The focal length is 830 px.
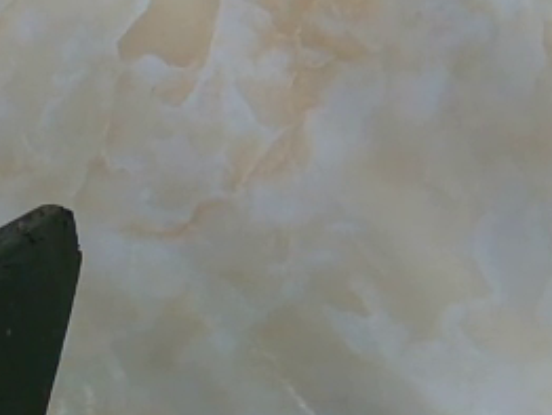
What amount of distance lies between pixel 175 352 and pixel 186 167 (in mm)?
59

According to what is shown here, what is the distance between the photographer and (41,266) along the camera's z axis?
5.29 inches

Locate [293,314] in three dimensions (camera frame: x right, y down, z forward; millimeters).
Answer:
(6, 32, 258)

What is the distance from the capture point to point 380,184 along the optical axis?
24.9cm

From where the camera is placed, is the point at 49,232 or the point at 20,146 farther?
the point at 20,146

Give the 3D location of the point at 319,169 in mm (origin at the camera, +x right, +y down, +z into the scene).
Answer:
(13, -12, 253)

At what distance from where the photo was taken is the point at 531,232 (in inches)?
9.44

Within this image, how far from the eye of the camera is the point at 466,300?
245mm

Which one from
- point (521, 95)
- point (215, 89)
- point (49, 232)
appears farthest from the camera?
point (215, 89)

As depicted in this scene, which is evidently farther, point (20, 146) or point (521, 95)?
point (20, 146)

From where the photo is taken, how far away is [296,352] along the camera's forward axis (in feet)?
0.849

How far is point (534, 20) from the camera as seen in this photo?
0.771 feet

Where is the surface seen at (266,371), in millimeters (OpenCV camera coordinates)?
(-3, 50, 261)

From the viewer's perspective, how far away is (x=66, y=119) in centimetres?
27.1

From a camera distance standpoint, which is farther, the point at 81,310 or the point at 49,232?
the point at 81,310

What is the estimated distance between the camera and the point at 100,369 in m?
0.274

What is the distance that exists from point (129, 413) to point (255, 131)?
0.326ft

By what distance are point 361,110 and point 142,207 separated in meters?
0.077

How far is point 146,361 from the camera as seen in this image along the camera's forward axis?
0.270 m

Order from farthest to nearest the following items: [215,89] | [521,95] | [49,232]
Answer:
[215,89] > [521,95] > [49,232]

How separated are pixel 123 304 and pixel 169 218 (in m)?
0.032

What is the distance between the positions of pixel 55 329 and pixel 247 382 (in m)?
0.128

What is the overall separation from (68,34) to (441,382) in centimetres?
16.1
